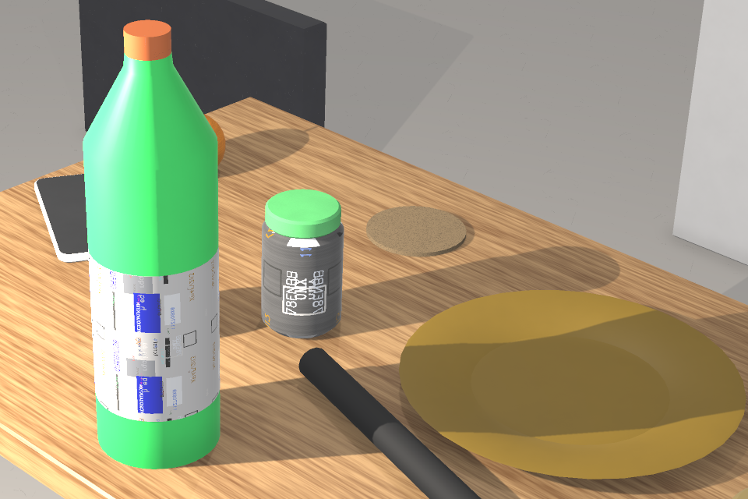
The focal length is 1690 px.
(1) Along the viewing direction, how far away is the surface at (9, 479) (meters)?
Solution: 2.49
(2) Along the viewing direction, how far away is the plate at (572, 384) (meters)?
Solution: 1.29
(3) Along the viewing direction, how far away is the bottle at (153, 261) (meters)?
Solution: 1.11
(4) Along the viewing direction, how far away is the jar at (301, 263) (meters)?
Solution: 1.31
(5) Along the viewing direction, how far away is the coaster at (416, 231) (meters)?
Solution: 1.50
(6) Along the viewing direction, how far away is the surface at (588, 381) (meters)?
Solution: 1.30
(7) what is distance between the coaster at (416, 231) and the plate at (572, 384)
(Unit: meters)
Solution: 0.27
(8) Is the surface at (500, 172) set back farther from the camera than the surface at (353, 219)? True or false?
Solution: true
